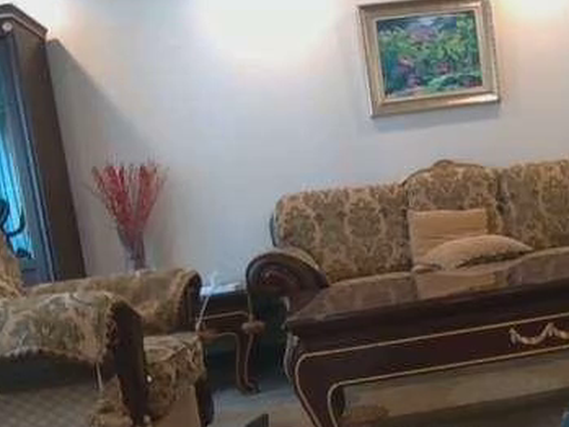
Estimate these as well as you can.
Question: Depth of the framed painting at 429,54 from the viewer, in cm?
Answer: 389.0 cm

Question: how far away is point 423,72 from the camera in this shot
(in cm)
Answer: 389.3 cm

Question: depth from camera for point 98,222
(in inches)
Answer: 156.4 in

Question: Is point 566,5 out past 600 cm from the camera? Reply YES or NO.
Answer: NO

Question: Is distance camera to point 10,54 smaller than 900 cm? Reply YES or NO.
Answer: YES

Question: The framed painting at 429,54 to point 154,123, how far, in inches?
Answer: 66.3 in

